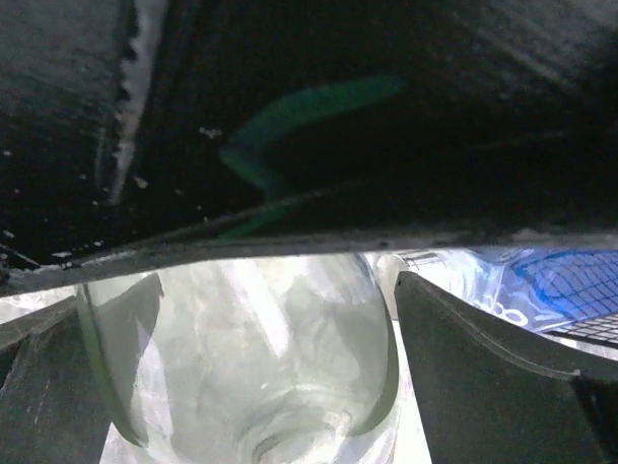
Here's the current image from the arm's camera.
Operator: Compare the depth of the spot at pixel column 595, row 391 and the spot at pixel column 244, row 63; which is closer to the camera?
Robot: Between the spot at pixel column 595, row 391 and the spot at pixel column 244, row 63, the one that comes first in depth is the spot at pixel column 244, row 63.
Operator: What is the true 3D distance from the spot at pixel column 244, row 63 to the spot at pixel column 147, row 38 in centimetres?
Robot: Measured point to point, the spot at pixel column 244, row 63 and the spot at pixel column 147, row 38 are 0.7 cm apart.
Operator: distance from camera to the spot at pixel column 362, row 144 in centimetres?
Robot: The camera's distance to the spot at pixel column 362, row 144 comes out to 3.8 cm.
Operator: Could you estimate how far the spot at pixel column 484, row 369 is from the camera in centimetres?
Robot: The spot at pixel column 484, row 369 appears at a camera distance of 8.4 cm.
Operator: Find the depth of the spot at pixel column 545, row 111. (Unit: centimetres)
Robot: Relative to the camera, the spot at pixel column 545, row 111 sits at a depth of 3.5 cm.
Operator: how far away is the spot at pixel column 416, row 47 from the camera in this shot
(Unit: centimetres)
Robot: From where the picture was taken, the spot at pixel column 416, row 47 is about 3.2 cm away.
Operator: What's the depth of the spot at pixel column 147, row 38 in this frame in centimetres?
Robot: The depth of the spot at pixel column 147, row 38 is 3.1 cm.
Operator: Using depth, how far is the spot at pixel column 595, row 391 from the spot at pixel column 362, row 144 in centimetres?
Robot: Measured in 3D, the distance from the spot at pixel column 595, row 391 to the spot at pixel column 362, row 144 is 4.3 cm.
